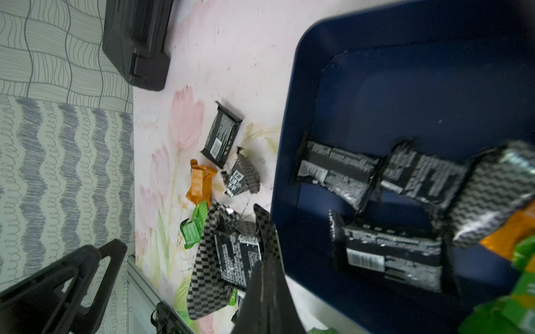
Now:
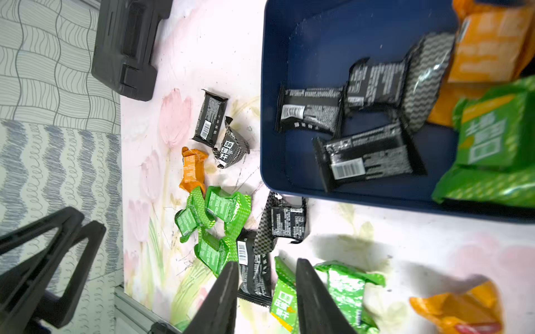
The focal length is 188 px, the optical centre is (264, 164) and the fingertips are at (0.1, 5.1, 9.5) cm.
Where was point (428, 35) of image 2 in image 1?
[515, 144]
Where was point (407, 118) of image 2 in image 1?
[452, 233]
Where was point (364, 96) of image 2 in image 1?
[403, 187]
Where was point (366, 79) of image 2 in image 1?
[411, 168]
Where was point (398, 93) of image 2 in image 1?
[448, 200]
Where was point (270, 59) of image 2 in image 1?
[296, 101]
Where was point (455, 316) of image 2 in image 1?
out of view
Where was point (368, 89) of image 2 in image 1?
[411, 181]
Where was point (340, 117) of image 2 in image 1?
[367, 195]
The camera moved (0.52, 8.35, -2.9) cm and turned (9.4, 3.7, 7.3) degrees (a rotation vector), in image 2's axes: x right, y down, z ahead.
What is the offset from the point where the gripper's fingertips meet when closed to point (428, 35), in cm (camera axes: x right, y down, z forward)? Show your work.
In image 1: (515, 144)
Lens distortion: small
Corrected for the turn = (515, 144) rotated by (-9.4, -3.7, -7.3) degrees = (478, 147)
Disparity in y = 147 - 35 = 112 px
Pixels from centre = 147 - 164 = -17 px
Depth = (focal length * move down - pixels from centre * move ahead) / disparity = (188 * 8.35 - (-17) * (-2.9)) / 112 = (1569.8 - 49.3) / 112 = 1520.5 / 112 = 13.6 cm
Right of the camera ~ 12.0 cm
Down from the camera ~ -8.7 cm
Offset = (right, down, depth) - fingertips = (12.0, -8.7, 13.6) - (0.1, 5.1, 9.5) = (11.9, -13.8, 4.1) cm
Between the fingers? no
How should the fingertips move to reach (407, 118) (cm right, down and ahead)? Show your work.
In image 1: (452, 233)
Lens distortion: small
Corrected for the turn = (452, 233) rotated by (-9.4, -3.7, -7.3) degrees = (449, 240)
Disparity in y = 240 - 118 = 122 px
Pixels from centre = 240 - 164 = 76 px
Depth = (focal length * move down - pixels from centre * move ahead) / disparity = (188 * 8.35 - 76 * (-2.9)) / 122 = (1569.8 - (-220.4)) / 122 = 1790.2 / 122 = 14.7 cm
Right of the camera ~ 11.2 cm
Down from the camera ~ -3.4 cm
Offset = (right, down, depth) - fingertips = (11.2, -3.4, 14.7) - (0.1, 5.1, 9.5) = (11.1, -8.5, 5.2) cm
Between the fingers? no
